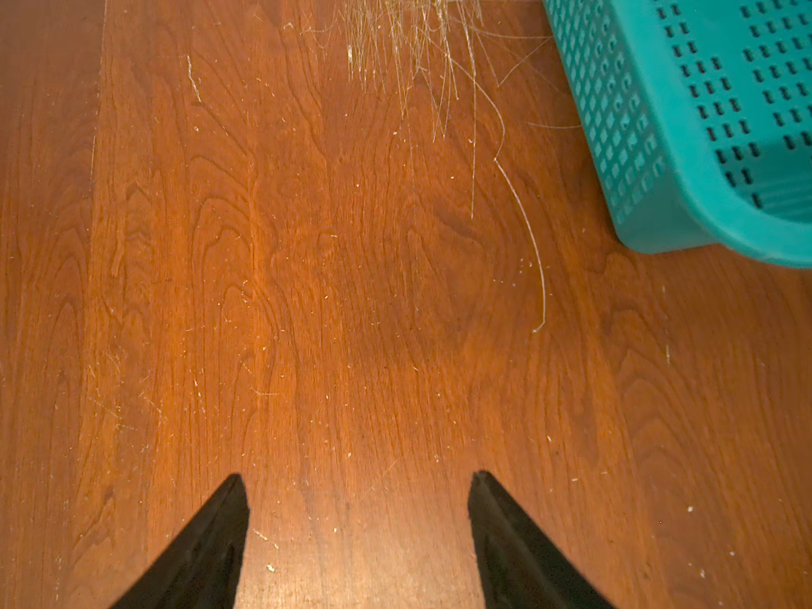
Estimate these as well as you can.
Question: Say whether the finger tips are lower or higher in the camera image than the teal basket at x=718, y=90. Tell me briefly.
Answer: In the camera image, the finger tips appear lower than the teal basket at x=718, y=90.

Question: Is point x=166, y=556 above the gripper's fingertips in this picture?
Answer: No.

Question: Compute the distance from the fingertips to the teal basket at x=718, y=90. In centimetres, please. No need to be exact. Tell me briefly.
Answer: Looks like 31 centimeters.

